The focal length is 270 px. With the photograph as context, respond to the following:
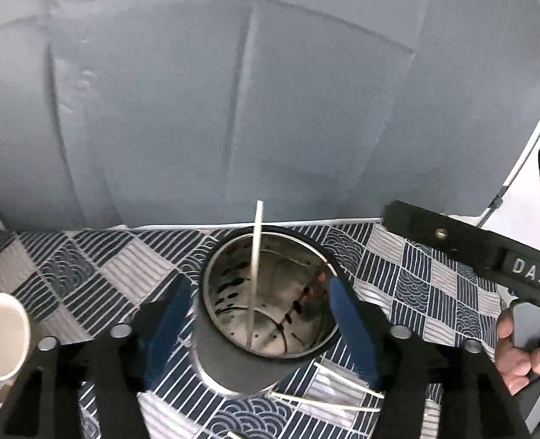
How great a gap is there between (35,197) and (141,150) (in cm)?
18.8

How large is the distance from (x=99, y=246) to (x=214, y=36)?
1.011ft

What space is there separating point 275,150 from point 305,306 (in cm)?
18.5

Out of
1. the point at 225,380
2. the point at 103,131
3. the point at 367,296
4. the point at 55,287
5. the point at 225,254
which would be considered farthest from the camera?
the point at 367,296

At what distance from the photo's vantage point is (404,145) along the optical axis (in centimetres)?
36.2

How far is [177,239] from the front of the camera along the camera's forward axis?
1.214 feet

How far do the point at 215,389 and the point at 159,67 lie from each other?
33.3 centimetres

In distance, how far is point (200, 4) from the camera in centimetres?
17.2

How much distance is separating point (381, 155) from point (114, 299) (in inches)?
16.36

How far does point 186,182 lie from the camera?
325 mm

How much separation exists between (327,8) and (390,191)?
32.8cm

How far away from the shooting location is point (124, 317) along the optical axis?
272mm

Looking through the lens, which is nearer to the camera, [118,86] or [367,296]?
[118,86]

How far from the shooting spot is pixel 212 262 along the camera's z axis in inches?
6.97

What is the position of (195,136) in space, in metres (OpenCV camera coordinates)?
(-0.081, -0.092, 0.278)

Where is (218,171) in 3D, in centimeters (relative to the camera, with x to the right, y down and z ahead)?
(-6.4, -5.9, 32.4)

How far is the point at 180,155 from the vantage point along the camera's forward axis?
292mm

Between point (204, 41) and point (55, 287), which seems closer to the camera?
point (204, 41)

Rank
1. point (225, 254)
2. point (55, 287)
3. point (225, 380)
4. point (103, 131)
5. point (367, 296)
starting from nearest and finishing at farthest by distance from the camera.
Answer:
point (225, 254) → point (225, 380) → point (103, 131) → point (55, 287) → point (367, 296)

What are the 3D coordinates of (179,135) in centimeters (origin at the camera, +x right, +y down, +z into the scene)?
(-9.9, -9.1, 27.2)

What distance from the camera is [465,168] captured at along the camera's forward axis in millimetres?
453

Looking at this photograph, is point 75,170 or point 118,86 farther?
point 75,170

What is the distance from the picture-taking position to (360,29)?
0.220 metres
